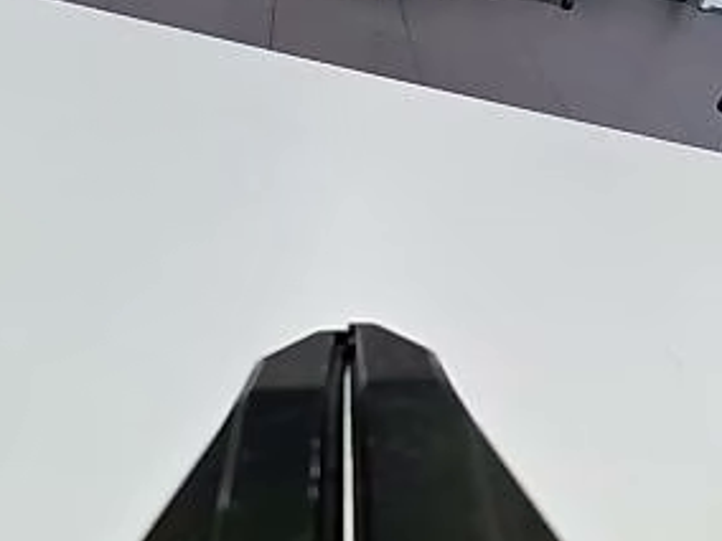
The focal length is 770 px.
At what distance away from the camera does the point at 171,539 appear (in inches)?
2.52

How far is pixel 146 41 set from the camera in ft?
1.382

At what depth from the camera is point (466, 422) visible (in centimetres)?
7.3

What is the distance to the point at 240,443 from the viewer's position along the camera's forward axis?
0.071m

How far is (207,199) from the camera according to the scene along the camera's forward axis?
32.5 cm

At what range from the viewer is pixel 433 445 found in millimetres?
69

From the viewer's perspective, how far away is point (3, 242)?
0.919ft

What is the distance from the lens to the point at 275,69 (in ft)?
1.416

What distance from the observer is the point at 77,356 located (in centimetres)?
24.6

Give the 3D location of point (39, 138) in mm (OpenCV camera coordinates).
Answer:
(-137, -56, 331)

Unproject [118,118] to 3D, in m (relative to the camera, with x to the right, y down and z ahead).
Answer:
(-0.111, -0.070, 0.355)
